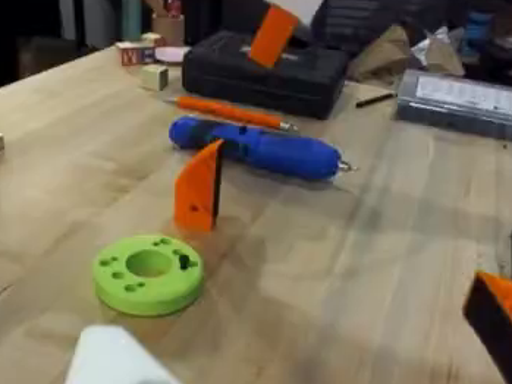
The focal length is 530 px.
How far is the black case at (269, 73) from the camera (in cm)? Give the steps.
Real size ≈ 23.4 cm
Edge pixels: (184, 56), (341, 88)
Apparent size = √((341 − 184)² + (88 − 56)²) = 160 px
Depth = focal length × real size / apparent size = 530 × 23.4 / 160 = 77.5 cm
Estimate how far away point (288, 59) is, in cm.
81.2
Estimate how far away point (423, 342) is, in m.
0.42
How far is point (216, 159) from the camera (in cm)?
47.2
